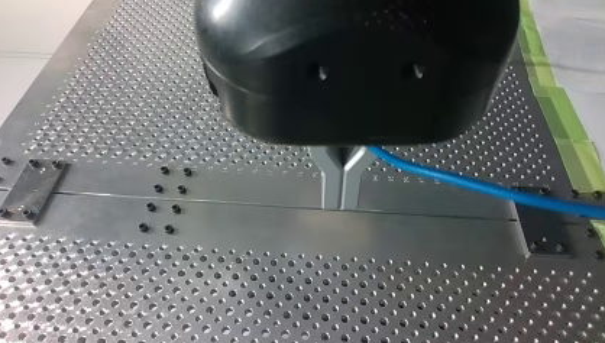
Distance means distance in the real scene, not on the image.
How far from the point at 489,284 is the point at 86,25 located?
2.562ft

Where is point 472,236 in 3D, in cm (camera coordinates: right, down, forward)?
(20.1, 7.7, 51.7)

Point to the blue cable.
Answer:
(465,181)

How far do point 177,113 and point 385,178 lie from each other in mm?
319

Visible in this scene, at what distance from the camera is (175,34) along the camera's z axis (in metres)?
0.793

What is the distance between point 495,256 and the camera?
19.61 inches

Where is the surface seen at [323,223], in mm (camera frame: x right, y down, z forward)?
(25, 63, 527)

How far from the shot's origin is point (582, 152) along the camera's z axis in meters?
0.607

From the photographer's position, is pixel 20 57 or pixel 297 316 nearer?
pixel 297 316

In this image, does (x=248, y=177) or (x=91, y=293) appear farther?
(x=248, y=177)

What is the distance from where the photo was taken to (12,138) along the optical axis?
617mm

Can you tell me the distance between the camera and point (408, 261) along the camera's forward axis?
1.622ft

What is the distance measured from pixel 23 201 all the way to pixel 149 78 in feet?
0.876

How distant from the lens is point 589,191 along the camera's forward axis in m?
0.561

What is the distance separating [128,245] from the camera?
507 millimetres

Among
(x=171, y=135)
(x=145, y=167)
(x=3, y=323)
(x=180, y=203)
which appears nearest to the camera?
(x=3, y=323)

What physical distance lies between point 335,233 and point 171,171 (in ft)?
0.758

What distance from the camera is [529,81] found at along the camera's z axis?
27.97 inches
